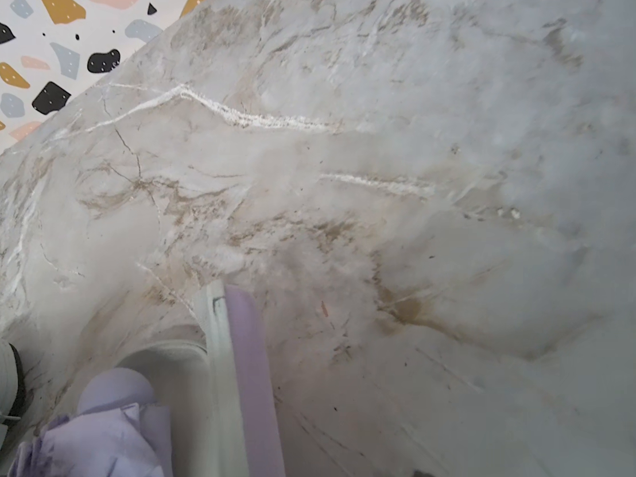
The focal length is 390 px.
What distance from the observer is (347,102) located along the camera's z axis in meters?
0.278

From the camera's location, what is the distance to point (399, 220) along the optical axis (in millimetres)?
225

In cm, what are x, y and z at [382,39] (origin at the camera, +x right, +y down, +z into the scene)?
(3.9, -12.5, 29.0)

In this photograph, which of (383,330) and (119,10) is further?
(119,10)

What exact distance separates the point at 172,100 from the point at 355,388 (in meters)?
0.306

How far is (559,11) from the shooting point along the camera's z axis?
0.813 feet

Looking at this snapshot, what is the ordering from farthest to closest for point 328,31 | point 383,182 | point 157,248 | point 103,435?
point 328,31
point 157,248
point 383,182
point 103,435

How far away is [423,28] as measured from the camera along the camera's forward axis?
28.0 centimetres

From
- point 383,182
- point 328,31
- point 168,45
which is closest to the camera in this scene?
point 383,182

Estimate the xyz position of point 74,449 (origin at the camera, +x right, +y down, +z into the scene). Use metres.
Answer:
(-0.109, 0.089, 0.149)

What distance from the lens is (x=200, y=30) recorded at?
40.0cm

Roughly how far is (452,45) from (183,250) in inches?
8.34

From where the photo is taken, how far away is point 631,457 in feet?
0.505

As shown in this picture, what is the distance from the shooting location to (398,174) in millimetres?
239

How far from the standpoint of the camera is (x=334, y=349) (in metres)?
0.205

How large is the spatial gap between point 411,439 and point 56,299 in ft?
1.017

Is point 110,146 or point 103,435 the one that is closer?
point 103,435

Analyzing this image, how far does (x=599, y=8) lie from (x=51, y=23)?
0.506 meters

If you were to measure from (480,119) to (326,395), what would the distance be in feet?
0.524

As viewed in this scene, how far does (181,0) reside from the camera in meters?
0.448

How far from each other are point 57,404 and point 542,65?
37.2 cm

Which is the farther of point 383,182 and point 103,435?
point 383,182

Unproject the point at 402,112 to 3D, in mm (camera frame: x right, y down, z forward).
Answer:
(48, -70, 257)
